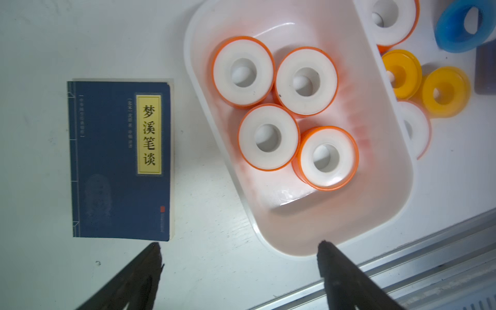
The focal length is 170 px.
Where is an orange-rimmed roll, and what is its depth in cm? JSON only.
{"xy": [243, 65], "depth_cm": 20.7}
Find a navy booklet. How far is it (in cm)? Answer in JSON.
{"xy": [121, 138], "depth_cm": 21.5}
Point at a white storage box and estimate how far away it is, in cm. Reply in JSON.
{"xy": [297, 215], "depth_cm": 21.6}
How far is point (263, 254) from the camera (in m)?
0.23
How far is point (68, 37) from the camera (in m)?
0.22
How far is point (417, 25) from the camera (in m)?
0.22
